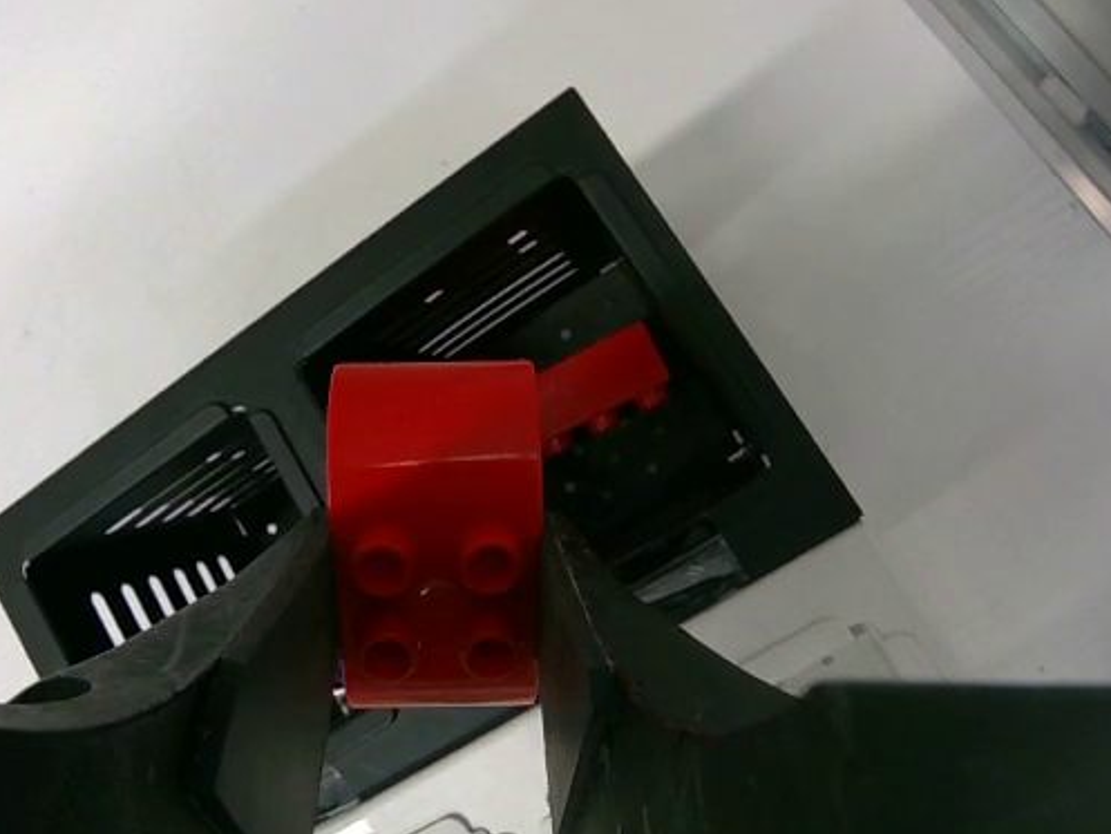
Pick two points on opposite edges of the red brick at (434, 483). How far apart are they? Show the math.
Physical size ≈ 5.6 cm
Edge pixels: (433, 362), (438, 704)
Apparent size = √((438 - 433)² + (704 - 362)²) = 342 px
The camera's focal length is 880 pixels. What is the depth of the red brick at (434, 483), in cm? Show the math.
Distance = focal length · physical size / apparent size = 880 · 5.6 / 342 = 14.4 cm
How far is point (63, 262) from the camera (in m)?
0.37
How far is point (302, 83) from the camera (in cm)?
34.3
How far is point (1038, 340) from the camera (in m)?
0.28
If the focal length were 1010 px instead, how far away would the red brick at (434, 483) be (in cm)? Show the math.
Distance = focal length · physical size / apparent size = 1010 · 5.6 / 342 = 16.5 cm
